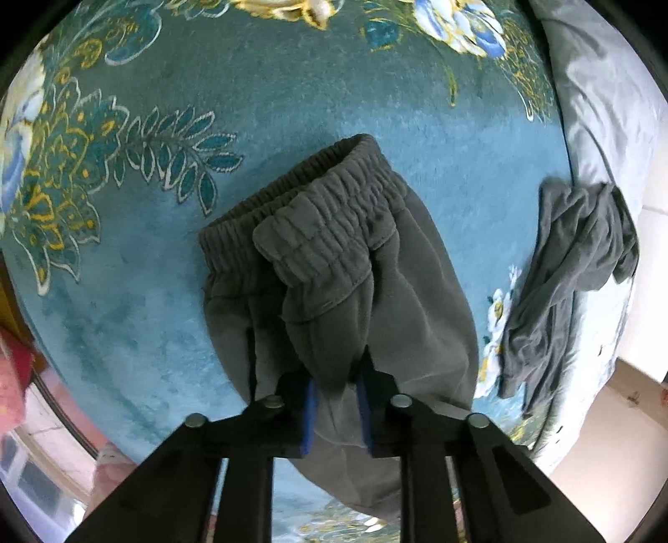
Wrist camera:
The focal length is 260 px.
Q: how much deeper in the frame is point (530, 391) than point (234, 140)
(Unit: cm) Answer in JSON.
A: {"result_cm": 21.7}
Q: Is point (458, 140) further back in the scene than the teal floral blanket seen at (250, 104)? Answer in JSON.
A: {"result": true}
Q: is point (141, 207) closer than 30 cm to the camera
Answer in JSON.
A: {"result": true}
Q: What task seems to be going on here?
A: The gripper seems to be handling or folding a piece of clothing.
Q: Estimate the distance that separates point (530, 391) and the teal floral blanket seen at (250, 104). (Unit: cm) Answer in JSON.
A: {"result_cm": 60.2}
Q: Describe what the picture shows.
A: A black two-jawed gripper is over a crumpled dark grey garment with a gathered elastic band, on a teal floral cover, with another grey cloth item lying off to the right.
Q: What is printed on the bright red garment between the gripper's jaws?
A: The garment there is plain dark grey, not red, with no print visible.
